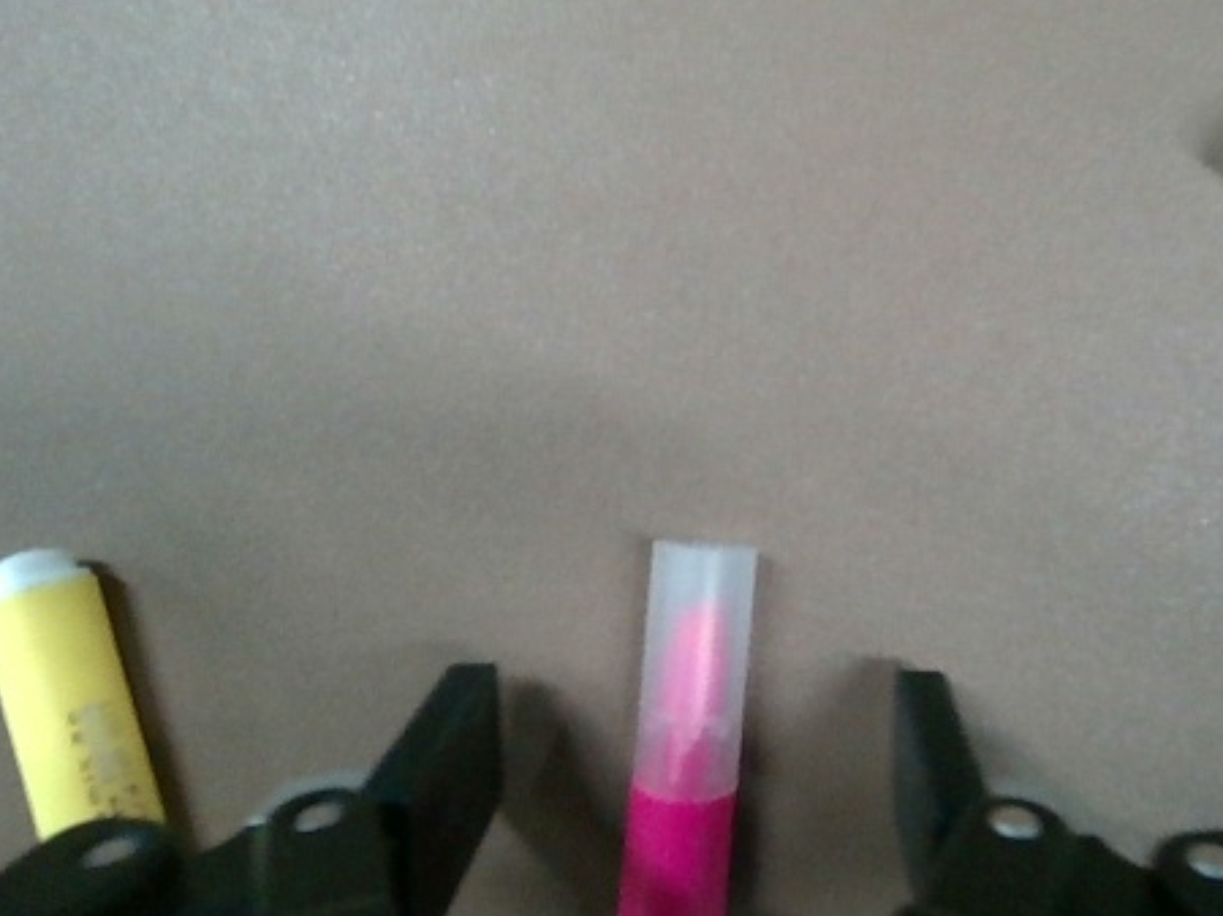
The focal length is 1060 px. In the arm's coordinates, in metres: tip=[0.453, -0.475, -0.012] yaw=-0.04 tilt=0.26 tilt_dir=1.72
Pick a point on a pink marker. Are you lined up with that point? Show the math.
Pink marker: at (697, 795)
Going straight down, the gripper lands at: (694, 766)
Offset right in the picture ~ 0.003 m
Offset up in the picture ~ -0.001 m
Picture right, in the arm's axes = (cos(yaw), sin(yaw)) = (cos(-0.04), sin(-0.04)) = (0.999, -0.040)
Picture up, in the arm's axes = (-sin(yaw), cos(yaw)) = (0.040, 0.999)
Move = offset right * picture right + offset up * picture up = 0.003 * (0.999, -0.040) + (-0.001) * (0.040, 0.999) = (0.003, -0.001) m
New position = tip + move = (0.453, -0.475) + (0.003, -0.001) = (0.456, -0.476) m
Length of the move = sqrt(0.003**2 + (-0.001)**2) = 0.003 m
Lined up (within 0.02 m)? 0.003 < 0.02, so yes
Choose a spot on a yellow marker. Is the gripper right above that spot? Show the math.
Yellow marker: at (69, 727)
Going straight down, the gripper lands at: (694, 766)
Offset right in the picture ~ -0.088 m
Offset up in the picture ~ 0.008 m
Picture right, in the arm's axes = (cos(yaw), sin(yaw)) = (cos(-0.04), sin(-0.04)) = (0.999, -0.040)
Picture up, in the arm's axes = (-sin(yaw), cos(yaw)) = (0.040, 0.999)
Move = offset right * picture right + offset up * picture up = -0.088 * (0.999, -0.040) + 0.008 * (0.040, 0.999) = (-0.088, 0.012) m
New position = tip + move = (0.453, -0.475) + (-0.088, 0.012) = (0.365, -0.463) m
Length of the move = sqrt((-0.088)**2 + 0.012**2) = 0.089 m
Lined up (within 0.02 m)? 0.089 >= 0.02, so no
